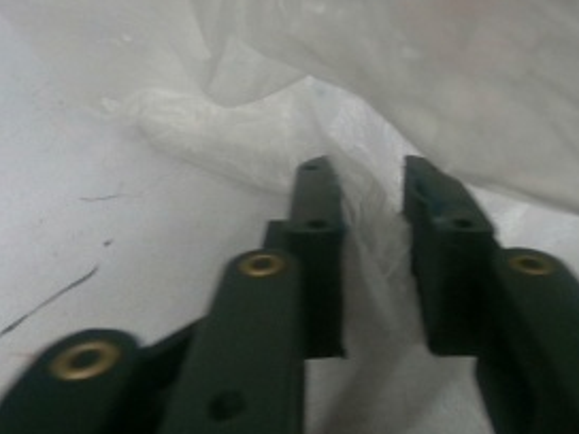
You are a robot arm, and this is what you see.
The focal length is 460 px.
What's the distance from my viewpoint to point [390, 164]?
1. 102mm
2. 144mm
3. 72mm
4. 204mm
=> 1
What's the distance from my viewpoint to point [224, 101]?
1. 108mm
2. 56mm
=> 1
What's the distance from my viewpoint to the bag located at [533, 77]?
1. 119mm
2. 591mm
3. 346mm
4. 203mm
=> 1
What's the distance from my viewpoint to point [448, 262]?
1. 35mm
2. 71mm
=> 2
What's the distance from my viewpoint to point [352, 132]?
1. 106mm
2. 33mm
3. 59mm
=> 1
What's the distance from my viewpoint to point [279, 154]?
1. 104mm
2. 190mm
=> 1
